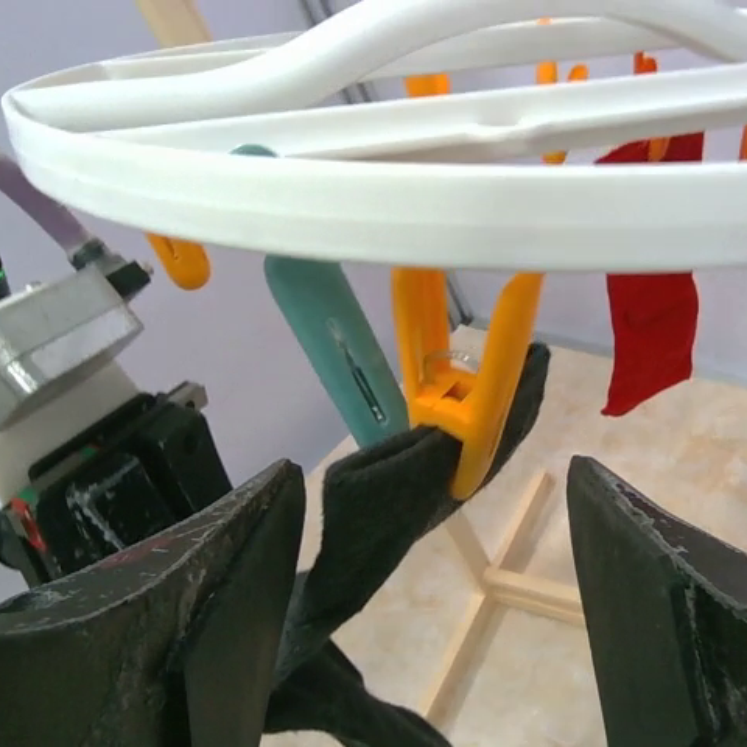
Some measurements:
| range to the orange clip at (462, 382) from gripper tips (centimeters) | 2.2 |
